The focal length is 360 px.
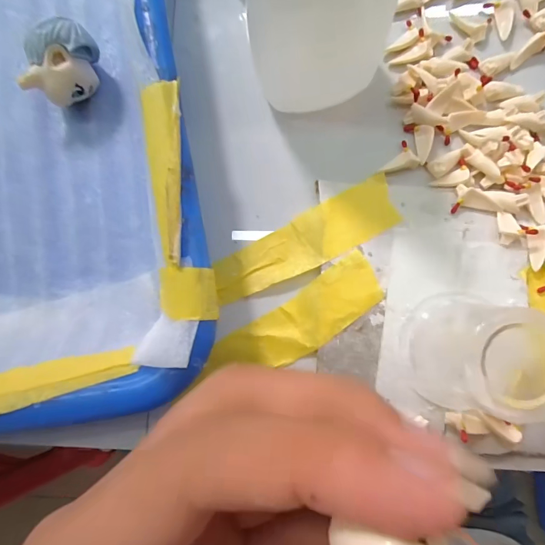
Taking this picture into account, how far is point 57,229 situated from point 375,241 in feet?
0.39

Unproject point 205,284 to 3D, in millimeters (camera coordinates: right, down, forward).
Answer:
(-19, 4, 104)

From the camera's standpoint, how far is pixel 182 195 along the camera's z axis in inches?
4.18

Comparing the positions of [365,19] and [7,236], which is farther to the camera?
[7,236]

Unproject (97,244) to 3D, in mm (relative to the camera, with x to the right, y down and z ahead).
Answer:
(-66, -11, 134)

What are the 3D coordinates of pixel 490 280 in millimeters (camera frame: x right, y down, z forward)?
(74, 3, 122)

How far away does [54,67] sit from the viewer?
0.12 meters

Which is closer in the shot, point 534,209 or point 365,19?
point 365,19

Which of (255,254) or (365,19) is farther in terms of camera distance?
(255,254)

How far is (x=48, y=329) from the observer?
0.409ft

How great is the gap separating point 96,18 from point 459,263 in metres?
0.17

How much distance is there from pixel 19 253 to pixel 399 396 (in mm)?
146

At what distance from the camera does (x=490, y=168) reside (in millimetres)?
126

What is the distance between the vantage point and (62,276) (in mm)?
132

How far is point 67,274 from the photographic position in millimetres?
132

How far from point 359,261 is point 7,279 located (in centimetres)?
13.0

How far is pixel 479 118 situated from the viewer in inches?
5.16

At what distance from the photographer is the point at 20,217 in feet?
0.44

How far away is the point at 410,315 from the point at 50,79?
148mm

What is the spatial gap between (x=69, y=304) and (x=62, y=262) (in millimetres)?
17

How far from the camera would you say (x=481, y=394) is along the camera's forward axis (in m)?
0.11
